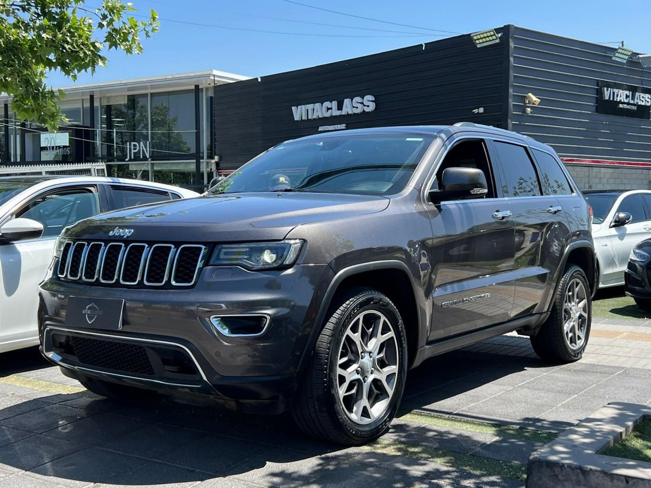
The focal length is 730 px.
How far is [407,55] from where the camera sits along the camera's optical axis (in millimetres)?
19547

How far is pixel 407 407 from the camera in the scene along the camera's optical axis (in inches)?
192

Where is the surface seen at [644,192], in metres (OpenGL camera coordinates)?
(5.05, 0.81, -11.56)

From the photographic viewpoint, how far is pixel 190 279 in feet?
11.9

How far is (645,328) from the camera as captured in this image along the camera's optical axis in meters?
8.21

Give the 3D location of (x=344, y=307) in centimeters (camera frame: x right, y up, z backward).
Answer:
(10, -33, -382)

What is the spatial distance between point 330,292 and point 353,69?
18.1 meters

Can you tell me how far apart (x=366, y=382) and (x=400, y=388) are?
301mm

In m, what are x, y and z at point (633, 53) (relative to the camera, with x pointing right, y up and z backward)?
(8.83, 5.45, -20.95)

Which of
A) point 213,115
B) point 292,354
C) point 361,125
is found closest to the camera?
point 292,354

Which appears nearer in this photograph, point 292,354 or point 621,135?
point 292,354

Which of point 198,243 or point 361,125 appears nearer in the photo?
point 198,243

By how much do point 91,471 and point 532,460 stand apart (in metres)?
2.13

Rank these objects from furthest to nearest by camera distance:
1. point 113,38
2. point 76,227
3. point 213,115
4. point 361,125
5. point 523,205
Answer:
1. point 213,115
2. point 361,125
3. point 113,38
4. point 523,205
5. point 76,227

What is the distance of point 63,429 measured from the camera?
4.40m

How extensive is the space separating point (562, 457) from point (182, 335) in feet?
5.97

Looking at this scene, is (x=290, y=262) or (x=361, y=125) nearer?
(x=290, y=262)

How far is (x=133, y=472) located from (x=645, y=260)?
751cm

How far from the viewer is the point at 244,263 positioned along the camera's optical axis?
11.8 ft

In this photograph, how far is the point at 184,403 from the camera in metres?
4.94

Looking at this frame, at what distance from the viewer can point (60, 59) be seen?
950cm

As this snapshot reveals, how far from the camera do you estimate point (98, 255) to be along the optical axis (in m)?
3.98

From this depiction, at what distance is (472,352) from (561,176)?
5.96 feet
